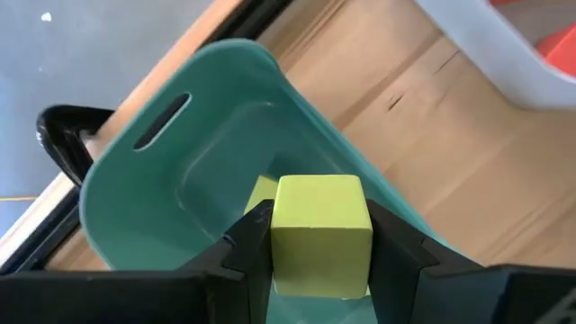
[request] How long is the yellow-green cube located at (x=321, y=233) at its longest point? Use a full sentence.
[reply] At its longest, the yellow-green cube located at (x=321, y=233) measures roughly 40 millimeters.
